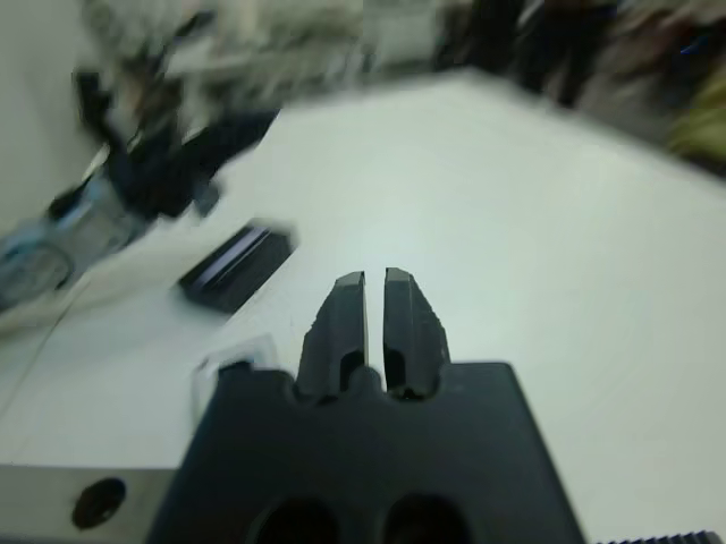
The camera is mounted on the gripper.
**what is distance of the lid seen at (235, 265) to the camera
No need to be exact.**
It's 13 in away.

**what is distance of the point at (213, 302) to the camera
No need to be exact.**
It's 11 in away.

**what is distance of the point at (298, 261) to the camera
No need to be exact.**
It's 14 in away.

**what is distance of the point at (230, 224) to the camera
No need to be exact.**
It's 17 in away.

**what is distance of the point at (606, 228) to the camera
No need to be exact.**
It's 14 in away.

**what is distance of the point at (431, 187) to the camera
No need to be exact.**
It's 18 in away.

